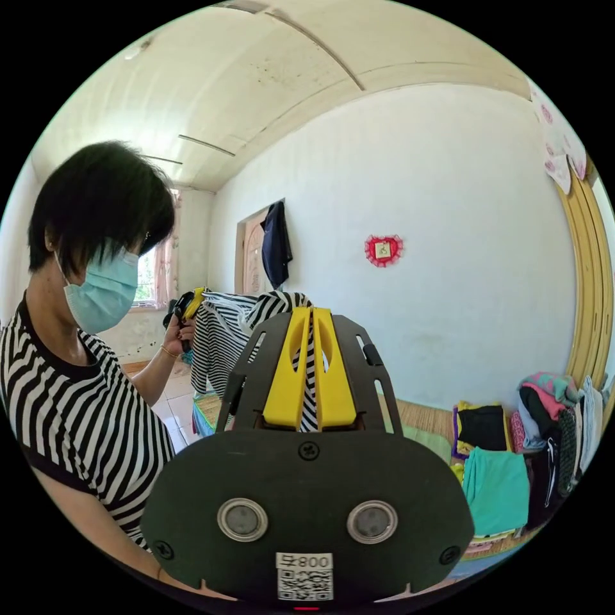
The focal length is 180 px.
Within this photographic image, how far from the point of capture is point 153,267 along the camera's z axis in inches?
89.15

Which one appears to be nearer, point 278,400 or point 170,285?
point 278,400

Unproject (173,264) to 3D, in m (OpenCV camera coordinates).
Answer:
(-2.251, -0.798, 2.461)

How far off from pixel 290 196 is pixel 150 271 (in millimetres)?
2542

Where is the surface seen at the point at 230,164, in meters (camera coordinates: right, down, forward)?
(-1.186, -2.264, 2.060)

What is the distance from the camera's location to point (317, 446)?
1.81 inches

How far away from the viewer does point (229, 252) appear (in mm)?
2437

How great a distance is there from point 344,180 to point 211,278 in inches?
101.53

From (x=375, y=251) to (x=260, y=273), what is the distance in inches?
52.69

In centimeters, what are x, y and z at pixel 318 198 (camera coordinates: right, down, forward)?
(9.7, -103.7, 145.5)

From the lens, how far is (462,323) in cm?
85.2

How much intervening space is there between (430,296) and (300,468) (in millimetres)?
1231

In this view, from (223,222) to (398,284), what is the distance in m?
2.77

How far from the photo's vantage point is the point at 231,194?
95.28 inches

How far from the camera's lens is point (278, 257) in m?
1.64

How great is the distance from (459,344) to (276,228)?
1.79m

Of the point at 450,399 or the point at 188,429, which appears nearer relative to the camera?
the point at 450,399

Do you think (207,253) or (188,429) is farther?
(207,253)

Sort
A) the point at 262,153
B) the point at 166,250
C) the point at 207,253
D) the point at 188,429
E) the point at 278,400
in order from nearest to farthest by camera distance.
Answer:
the point at 278,400
the point at 188,429
the point at 262,153
the point at 166,250
the point at 207,253

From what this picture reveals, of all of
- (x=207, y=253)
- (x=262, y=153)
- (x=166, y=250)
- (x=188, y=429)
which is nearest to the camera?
(x=188, y=429)

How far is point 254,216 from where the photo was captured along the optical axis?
2088 mm

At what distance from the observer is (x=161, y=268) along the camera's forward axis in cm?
231.8

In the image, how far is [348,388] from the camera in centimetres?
6.9
